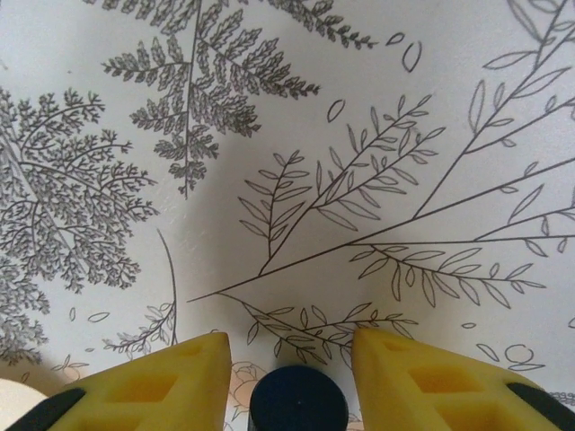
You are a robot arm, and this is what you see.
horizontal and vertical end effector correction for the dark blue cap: Right by 0.1 cm, down by 0.7 cm
